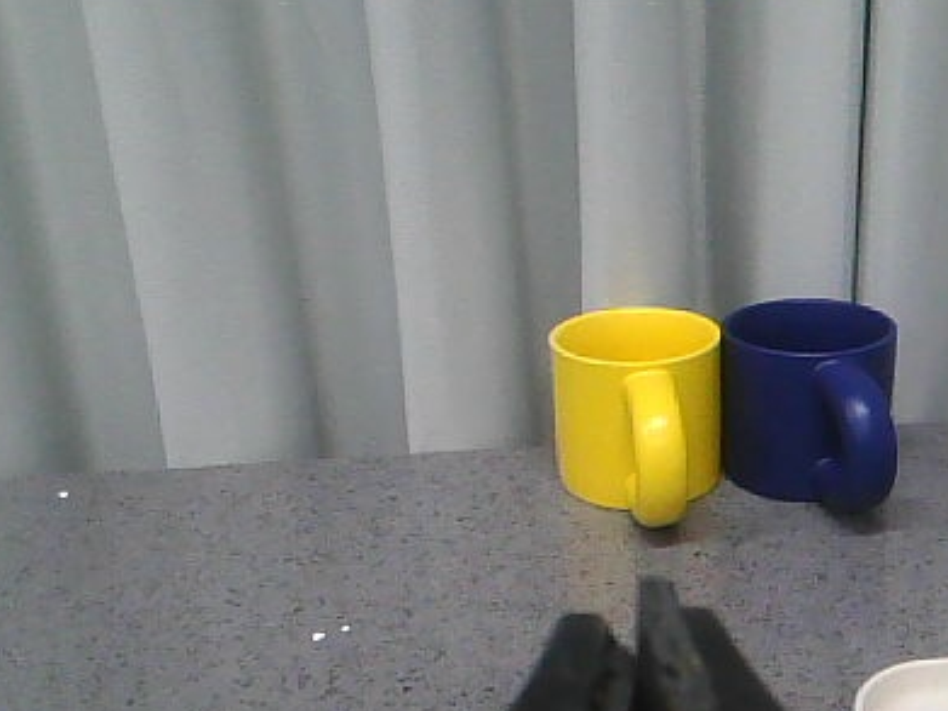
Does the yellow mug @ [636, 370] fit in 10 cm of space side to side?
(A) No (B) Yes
(B)
